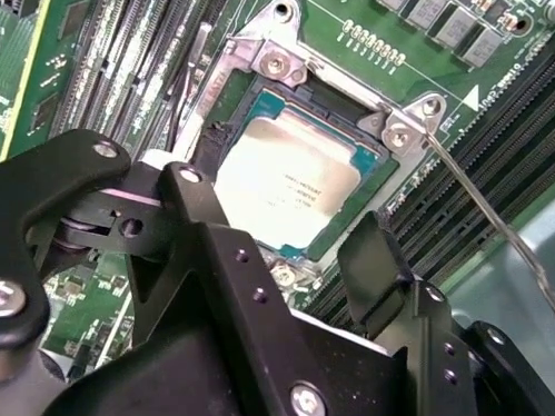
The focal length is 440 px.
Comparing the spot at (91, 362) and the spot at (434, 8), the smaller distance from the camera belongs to the spot at (434, 8).
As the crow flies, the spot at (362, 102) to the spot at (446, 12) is 33 mm.
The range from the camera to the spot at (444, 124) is 148 mm.
